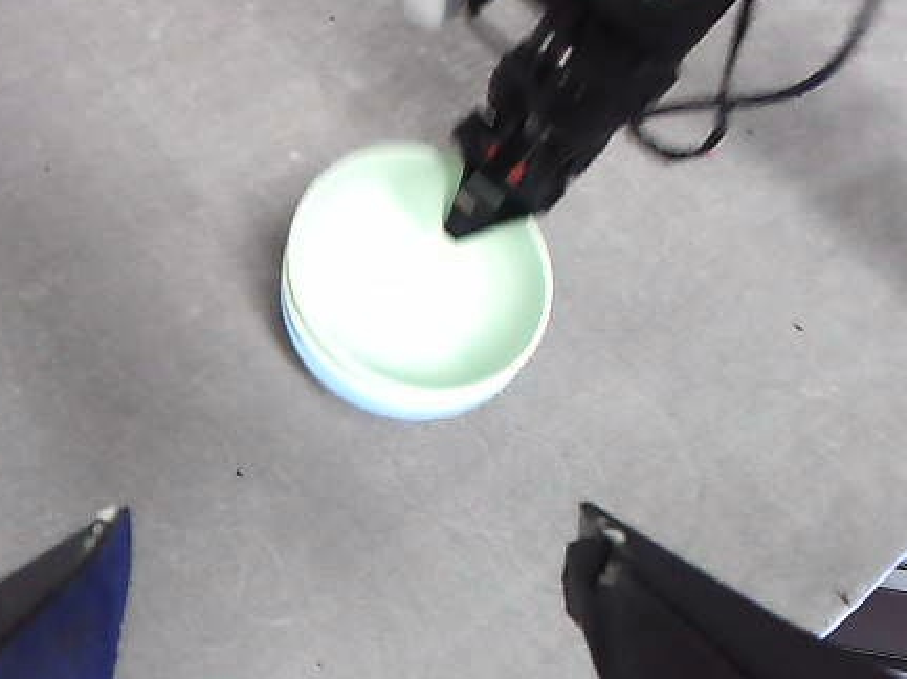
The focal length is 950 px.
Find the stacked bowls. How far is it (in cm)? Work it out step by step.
Pixel: (419, 277)
Edge pixels: (299, 200), (516, 374)
Apparent size = √((516 − 299)² + (374 − 200)²) = 278 px
Physical size ≈ 14.3 cm
Depth = focal length × physical size ÷ apparent size = 950 × 14.3 ÷ 278 = 48.9 cm
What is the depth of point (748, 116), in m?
0.67
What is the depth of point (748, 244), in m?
0.62
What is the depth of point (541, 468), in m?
0.54
